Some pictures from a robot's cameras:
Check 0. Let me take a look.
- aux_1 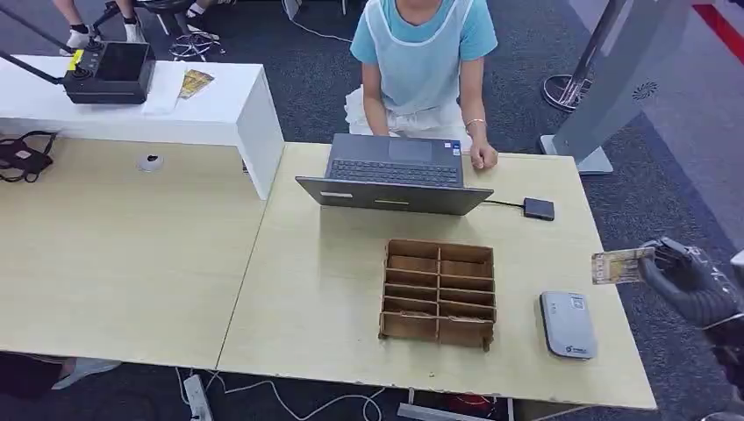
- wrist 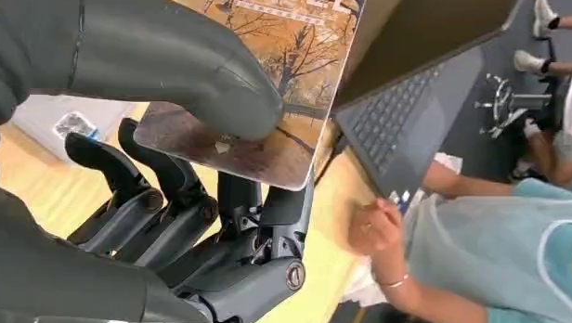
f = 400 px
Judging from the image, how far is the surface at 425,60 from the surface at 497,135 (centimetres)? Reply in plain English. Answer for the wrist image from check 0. Best guess: 278.8 cm.
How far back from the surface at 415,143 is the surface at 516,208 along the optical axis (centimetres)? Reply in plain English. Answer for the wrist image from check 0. The gap is 19.7 cm.
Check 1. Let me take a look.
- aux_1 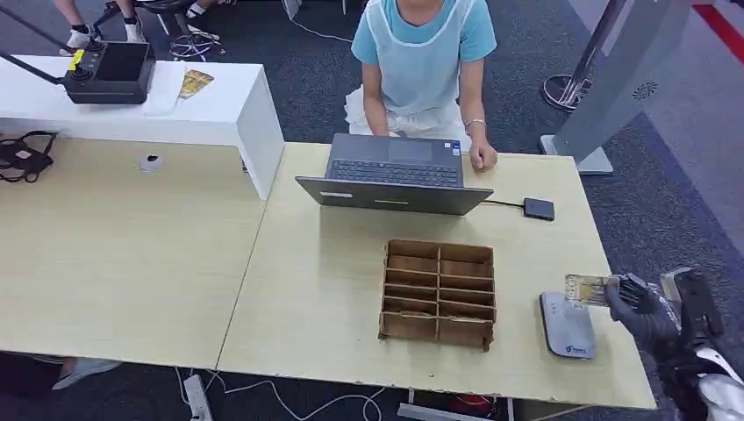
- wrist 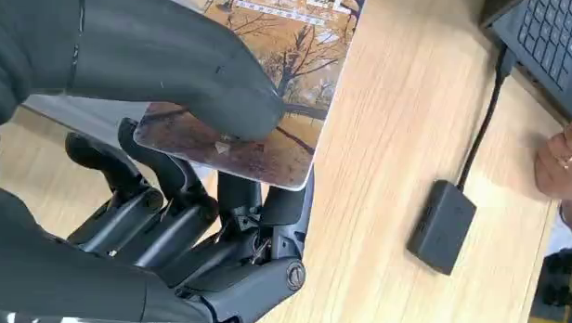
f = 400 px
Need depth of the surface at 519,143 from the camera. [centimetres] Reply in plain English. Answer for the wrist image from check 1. I'd estimate 43.5 cm.
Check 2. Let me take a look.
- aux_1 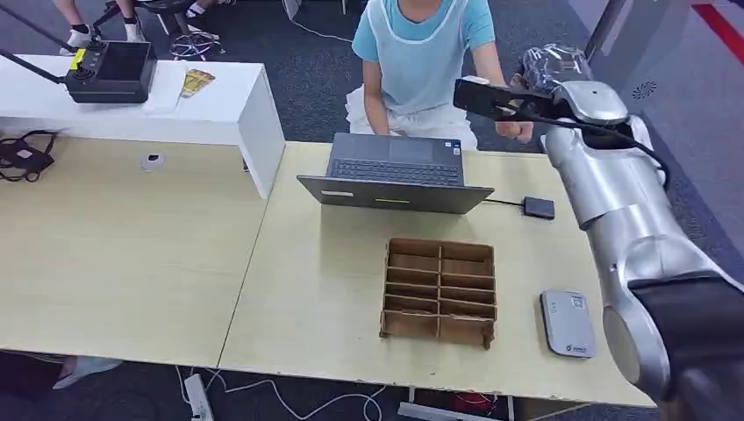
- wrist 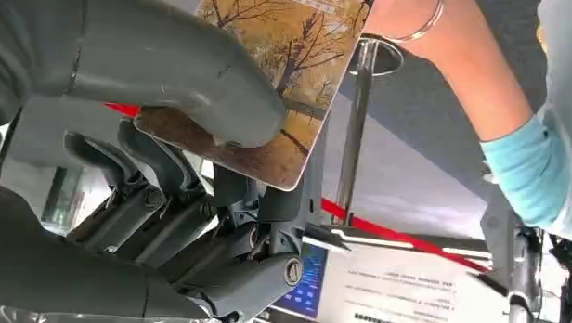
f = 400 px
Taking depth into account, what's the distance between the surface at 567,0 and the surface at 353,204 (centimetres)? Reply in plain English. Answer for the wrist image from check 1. I'd say 34.6 cm.
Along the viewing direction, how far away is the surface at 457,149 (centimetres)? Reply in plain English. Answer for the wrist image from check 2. That's 316.5 cm.
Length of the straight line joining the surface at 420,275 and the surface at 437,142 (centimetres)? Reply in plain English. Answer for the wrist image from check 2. Around 445.9 cm, point to point.
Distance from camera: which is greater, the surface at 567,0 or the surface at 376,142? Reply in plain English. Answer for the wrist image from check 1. The surface at 567,0 is deeper.
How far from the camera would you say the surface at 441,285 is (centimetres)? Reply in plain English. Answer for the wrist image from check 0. The surface at 441,285 sits about 85.8 cm away.
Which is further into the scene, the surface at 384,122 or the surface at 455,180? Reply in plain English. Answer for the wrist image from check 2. The surface at 455,180 is the farther one.
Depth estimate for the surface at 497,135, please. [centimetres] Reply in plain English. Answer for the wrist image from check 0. About 281.6 cm from the camera.
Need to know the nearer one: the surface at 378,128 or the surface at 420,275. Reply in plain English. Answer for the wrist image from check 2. The surface at 378,128 is nearer.
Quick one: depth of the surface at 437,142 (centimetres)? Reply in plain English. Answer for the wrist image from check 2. Estimated at 311.0 cm.
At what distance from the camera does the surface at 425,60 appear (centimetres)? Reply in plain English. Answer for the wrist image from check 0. I'd estimate 36.5 cm.
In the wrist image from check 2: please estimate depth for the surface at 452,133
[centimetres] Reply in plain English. I'd say 288.8 cm.
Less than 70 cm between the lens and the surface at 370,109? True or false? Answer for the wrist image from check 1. True
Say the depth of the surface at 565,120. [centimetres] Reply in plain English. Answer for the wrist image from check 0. The camera is 244.1 cm from the surface at 565,120.
